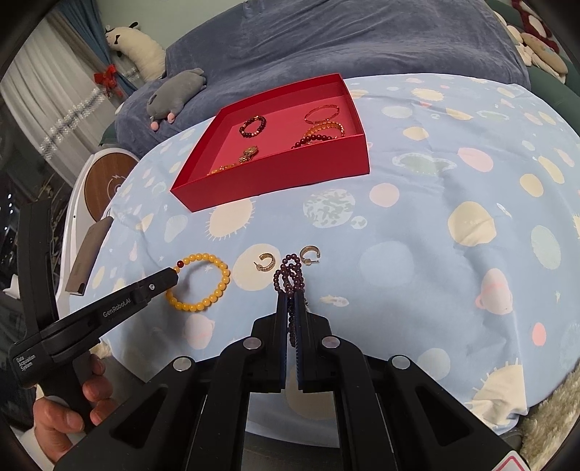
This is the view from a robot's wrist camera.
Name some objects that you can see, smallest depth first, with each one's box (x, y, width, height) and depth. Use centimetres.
1. orange bead bracelet: [166, 253, 65, 59], 20.0 cm
2. red box: [171, 74, 199, 138], 22.1 cm
3. gold bracelet: [304, 121, 41, 17], 29.6 cm
4. gray plush toy: [146, 68, 61, 64], 90.0 cm

